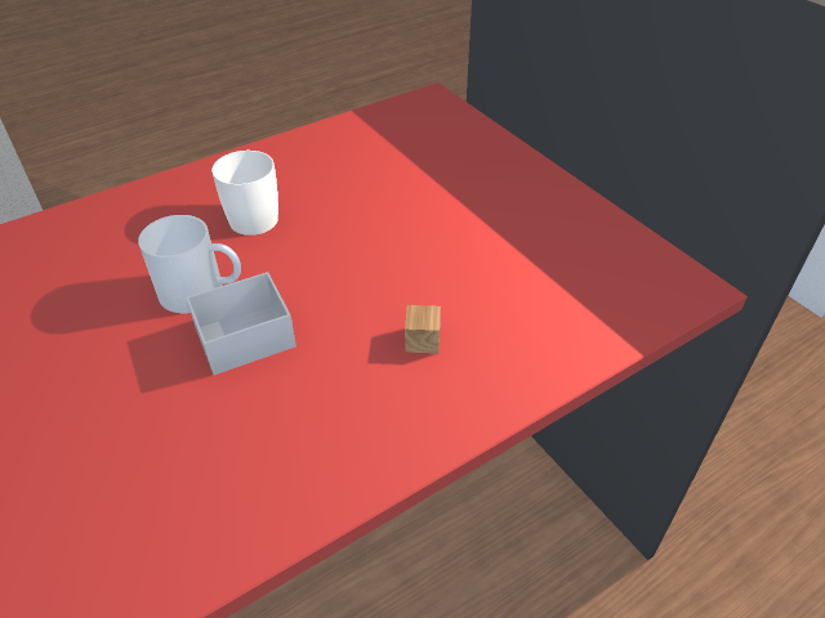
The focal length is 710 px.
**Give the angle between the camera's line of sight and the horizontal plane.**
45°

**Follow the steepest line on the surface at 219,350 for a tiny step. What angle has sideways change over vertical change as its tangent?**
0°

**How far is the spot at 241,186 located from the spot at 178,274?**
174 millimetres

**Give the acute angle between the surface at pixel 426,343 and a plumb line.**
0°

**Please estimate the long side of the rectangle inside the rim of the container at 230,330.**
104 millimetres

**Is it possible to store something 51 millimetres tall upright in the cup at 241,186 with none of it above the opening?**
yes

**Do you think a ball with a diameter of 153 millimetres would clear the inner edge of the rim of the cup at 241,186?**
no

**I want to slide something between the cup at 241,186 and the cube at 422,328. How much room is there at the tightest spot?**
295 millimetres

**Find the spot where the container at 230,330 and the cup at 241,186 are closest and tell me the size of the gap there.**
152 millimetres

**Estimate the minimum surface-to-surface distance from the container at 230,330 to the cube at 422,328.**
143 millimetres

